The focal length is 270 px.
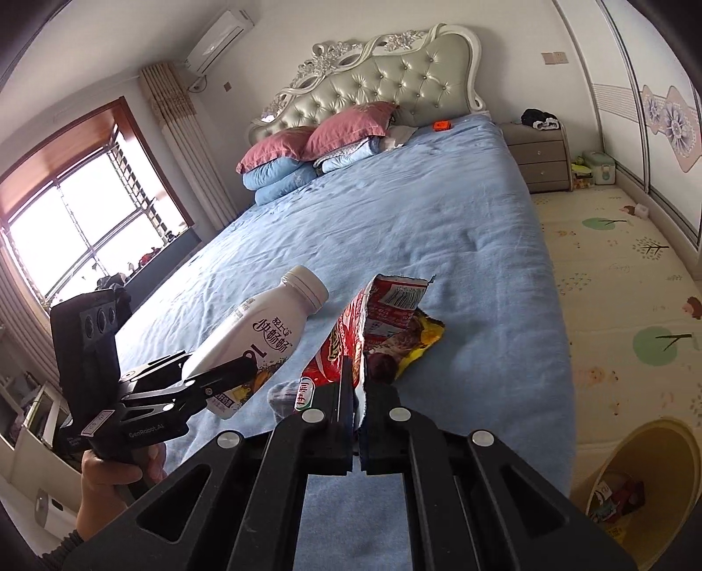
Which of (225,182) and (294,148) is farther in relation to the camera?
(225,182)

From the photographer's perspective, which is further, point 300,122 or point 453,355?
point 300,122

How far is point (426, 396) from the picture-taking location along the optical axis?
21.8 centimetres

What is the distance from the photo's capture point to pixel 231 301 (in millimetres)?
610

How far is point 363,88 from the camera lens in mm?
1514

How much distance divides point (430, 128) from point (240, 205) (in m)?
1.891

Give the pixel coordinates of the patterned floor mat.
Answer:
(623, 286)

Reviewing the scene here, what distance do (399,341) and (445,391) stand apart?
75mm

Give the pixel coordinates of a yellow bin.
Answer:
(650, 492)

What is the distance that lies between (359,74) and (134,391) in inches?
83.25

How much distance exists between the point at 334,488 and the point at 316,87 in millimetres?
2313

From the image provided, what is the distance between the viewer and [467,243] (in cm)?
37.5

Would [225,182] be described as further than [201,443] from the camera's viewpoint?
Yes

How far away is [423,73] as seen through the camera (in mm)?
1277

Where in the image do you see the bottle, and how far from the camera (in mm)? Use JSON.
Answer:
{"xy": [263, 334], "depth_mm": 182}

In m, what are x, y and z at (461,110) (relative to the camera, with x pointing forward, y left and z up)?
(1.353, -0.737, 1.211)

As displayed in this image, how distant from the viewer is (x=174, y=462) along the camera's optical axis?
0.260 metres

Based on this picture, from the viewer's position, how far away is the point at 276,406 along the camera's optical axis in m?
0.227

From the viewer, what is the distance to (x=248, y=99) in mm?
1914

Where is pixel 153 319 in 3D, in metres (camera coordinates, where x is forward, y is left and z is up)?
(0.921, 0.831, -0.100)
